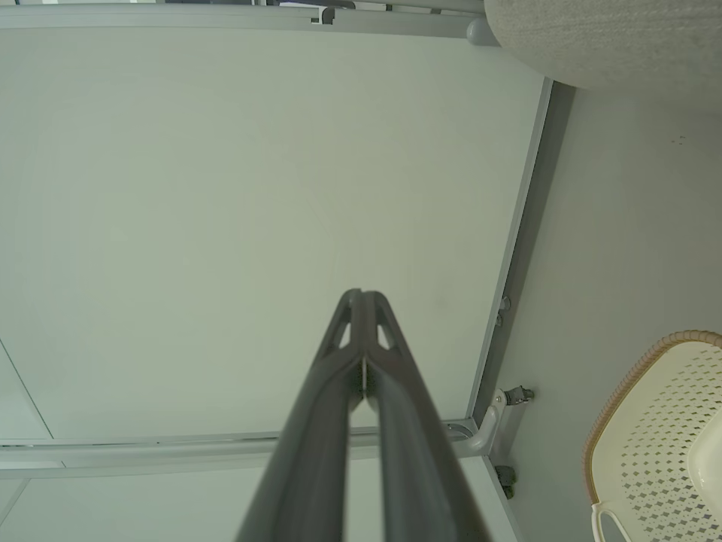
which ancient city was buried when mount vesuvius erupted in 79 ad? pompeii, along with herculaneum
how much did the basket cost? there's no way to tell the price from the photo.
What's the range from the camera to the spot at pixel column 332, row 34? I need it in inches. 23.9
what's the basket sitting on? a plain grey floor
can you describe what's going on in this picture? a dark two-fingered gripper points into the view in front of a big pale panel with a metal frame and caster wheels. there's a cream basket full of little holes with a tan rim at the lower right, and something light grey and fabric-like pokes in at the upper right. the whole view looks turned on its side.
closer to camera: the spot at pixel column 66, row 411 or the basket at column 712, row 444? basket at column 712, row 444
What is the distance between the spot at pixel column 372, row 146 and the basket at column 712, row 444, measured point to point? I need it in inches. 25.8
